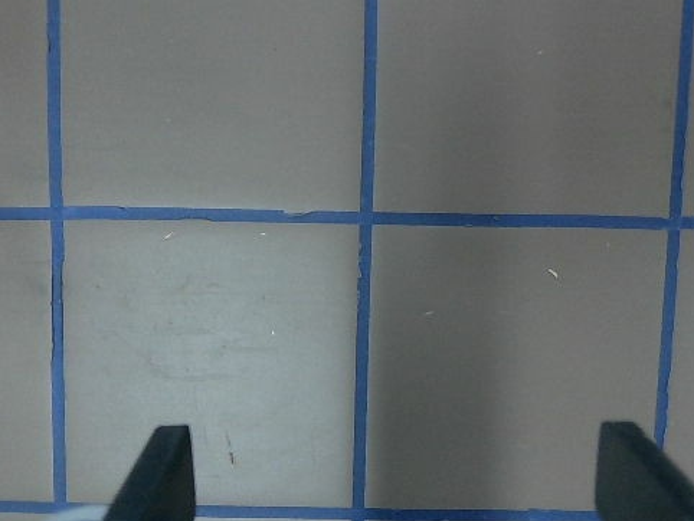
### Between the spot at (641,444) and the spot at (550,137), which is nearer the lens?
spot at (641,444)

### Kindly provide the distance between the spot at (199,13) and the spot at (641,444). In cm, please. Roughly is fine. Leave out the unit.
47

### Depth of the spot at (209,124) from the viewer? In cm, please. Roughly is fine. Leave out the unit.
52

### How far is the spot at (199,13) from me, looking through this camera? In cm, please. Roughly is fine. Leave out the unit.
51

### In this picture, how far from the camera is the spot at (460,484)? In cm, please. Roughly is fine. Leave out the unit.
54

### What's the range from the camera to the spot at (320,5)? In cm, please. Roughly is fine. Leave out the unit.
51

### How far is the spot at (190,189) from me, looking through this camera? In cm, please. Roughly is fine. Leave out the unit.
52

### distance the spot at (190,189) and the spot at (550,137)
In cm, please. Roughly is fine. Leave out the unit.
28

